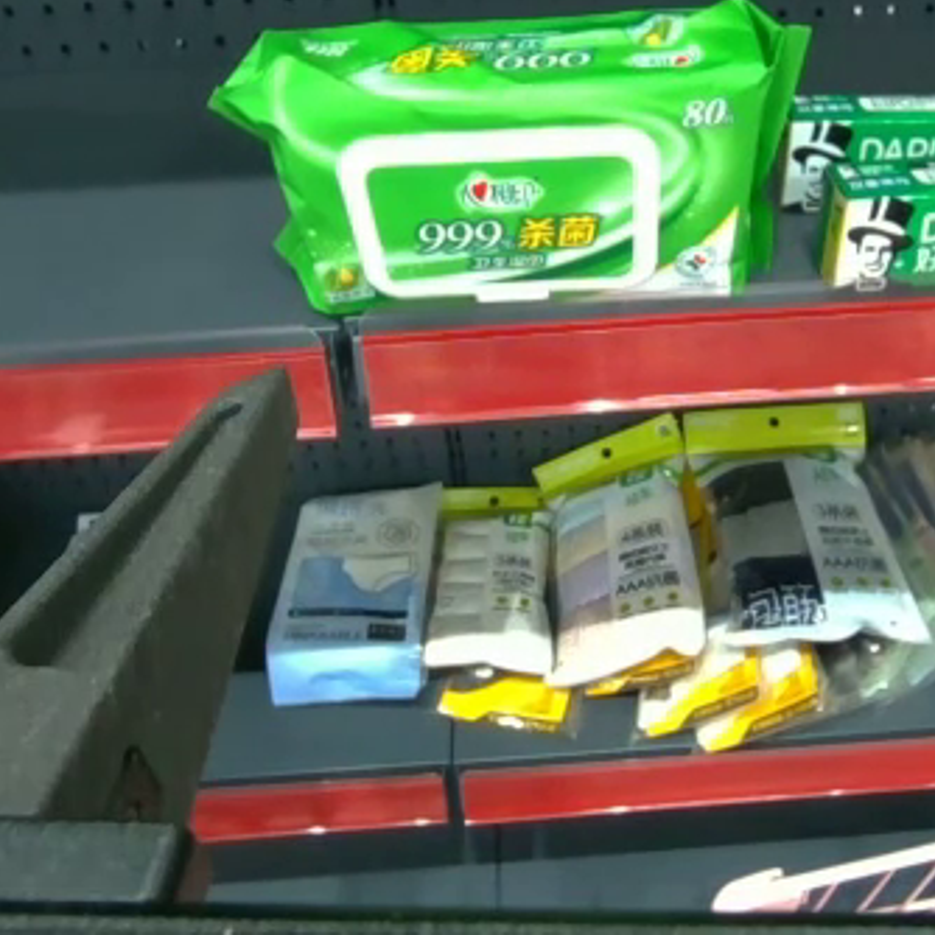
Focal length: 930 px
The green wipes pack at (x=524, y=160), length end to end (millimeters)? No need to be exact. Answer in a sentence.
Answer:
From one end to the other, the green wipes pack at (x=524, y=160) is roughly 182 mm.
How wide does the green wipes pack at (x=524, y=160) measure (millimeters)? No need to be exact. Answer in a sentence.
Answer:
The green wipes pack at (x=524, y=160) is roughly 104 mm across.
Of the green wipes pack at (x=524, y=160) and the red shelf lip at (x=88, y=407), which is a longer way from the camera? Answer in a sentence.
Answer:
Between the red shelf lip at (x=88, y=407) and the green wipes pack at (x=524, y=160), the one that lies farther from the camera is the red shelf lip.
